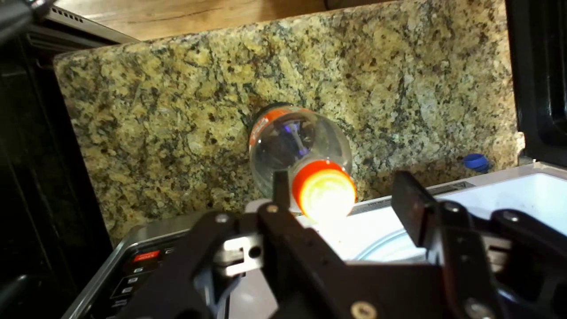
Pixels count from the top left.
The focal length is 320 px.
* **the red cap_width:** 29 mm
* **distance camera to the red cap:** 157 mm
